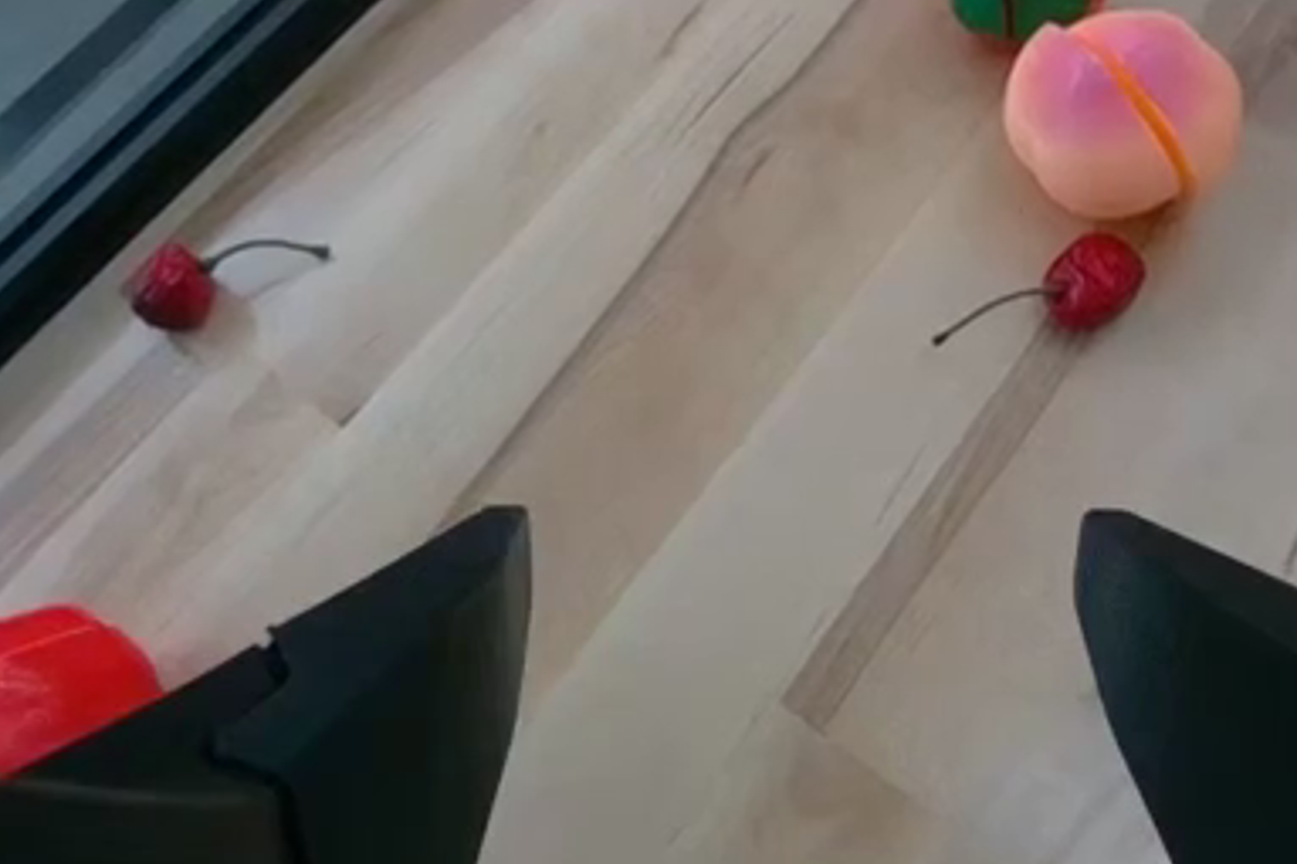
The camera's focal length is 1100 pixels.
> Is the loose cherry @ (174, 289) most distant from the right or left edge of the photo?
Right.
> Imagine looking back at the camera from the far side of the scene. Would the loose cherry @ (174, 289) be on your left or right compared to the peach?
Right.
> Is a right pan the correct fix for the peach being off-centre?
Yes.
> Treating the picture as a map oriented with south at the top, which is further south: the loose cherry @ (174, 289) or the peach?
The peach.
